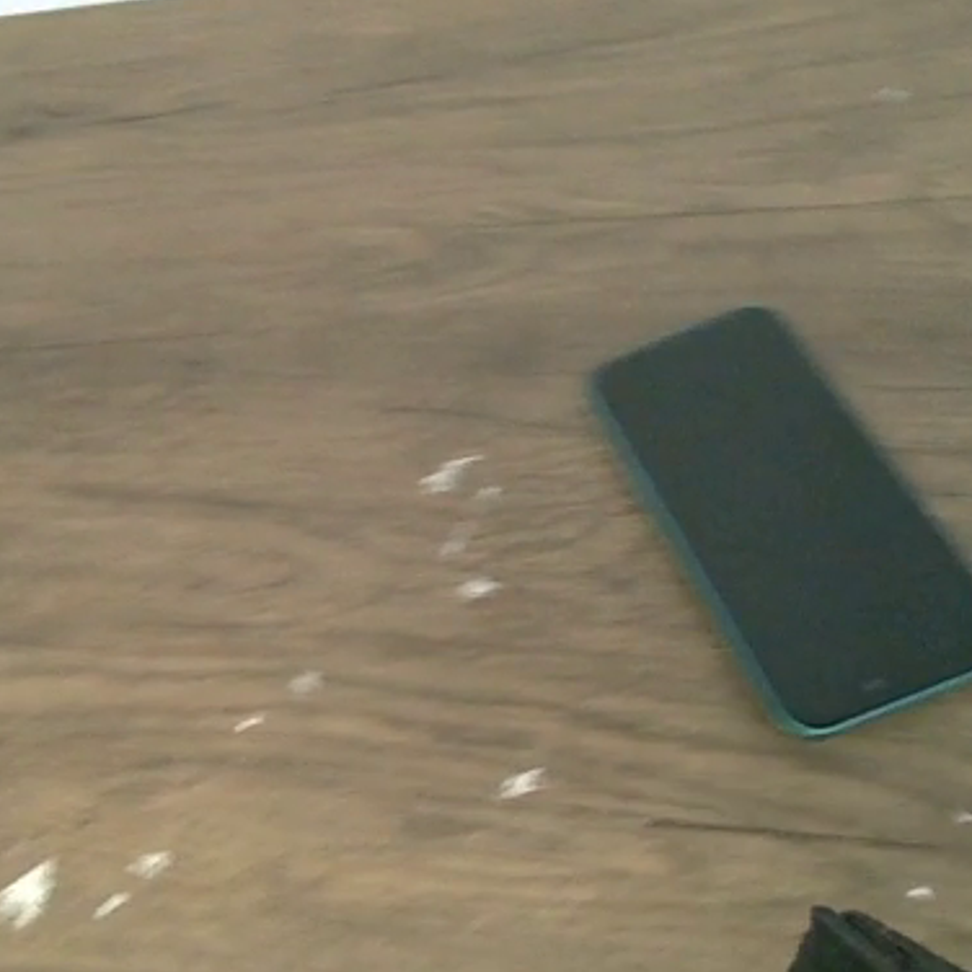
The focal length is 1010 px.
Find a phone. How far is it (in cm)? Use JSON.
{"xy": [846, 598], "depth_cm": 29.3}
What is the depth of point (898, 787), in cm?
27.6
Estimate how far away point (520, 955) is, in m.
0.280
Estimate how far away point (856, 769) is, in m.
0.280
